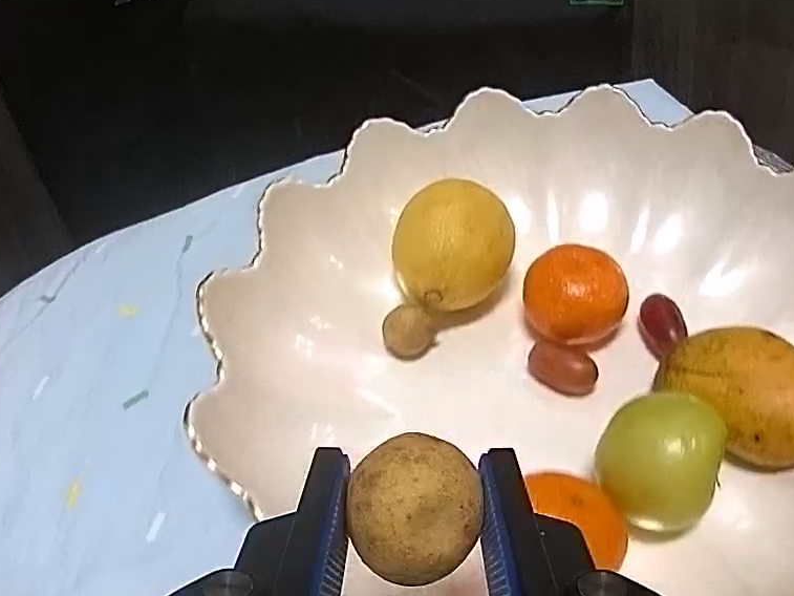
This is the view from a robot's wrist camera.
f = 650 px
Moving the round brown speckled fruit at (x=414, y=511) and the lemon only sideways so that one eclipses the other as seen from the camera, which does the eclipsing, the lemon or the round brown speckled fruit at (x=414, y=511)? the round brown speckled fruit
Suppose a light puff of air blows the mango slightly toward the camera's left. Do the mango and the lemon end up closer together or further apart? closer together
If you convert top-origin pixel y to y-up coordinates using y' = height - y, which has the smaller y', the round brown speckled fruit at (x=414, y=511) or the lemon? the round brown speckled fruit
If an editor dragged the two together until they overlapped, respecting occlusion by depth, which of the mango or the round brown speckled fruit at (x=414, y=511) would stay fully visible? the round brown speckled fruit
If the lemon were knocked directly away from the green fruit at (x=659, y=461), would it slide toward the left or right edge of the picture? left
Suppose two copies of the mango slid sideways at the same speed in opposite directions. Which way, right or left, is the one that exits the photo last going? left
